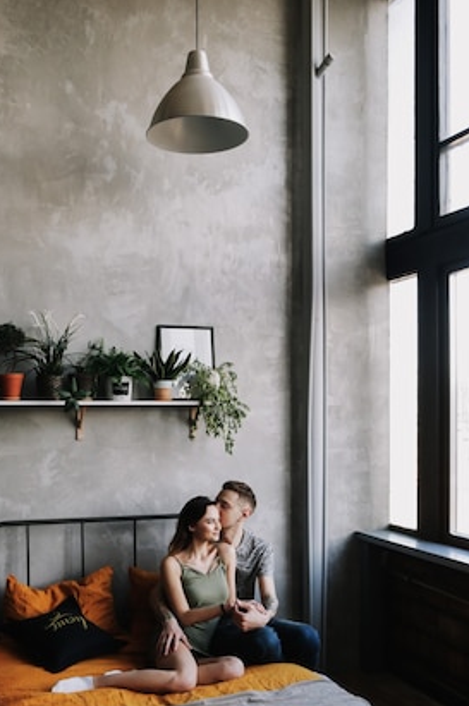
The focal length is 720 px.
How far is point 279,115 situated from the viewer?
4740 mm

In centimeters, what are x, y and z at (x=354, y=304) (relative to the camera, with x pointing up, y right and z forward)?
(30, 78, 476)

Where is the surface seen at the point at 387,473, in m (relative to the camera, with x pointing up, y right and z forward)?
(-0.80, 1.01, 4.76)

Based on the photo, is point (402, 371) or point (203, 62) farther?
point (402, 371)

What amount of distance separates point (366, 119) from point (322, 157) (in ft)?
1.62

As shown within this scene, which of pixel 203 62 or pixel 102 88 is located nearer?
pixel 203 62

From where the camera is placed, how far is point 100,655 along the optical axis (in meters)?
3.45

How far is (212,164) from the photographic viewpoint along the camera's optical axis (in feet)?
14.9

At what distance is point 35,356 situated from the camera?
13.2 ft

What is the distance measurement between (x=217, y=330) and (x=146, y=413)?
0.67m

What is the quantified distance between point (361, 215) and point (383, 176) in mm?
335

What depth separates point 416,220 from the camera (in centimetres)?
456

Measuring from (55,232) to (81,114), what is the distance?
714 mm

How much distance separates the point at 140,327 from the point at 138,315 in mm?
71

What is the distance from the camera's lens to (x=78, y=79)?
14.1ft

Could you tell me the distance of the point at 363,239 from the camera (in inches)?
189

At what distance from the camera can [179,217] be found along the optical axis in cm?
443

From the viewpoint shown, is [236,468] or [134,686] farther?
[236,468]

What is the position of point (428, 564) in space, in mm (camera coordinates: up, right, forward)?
(-1215, 1115, 4099)

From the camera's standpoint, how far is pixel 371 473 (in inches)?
186

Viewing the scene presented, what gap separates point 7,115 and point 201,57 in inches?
57.4
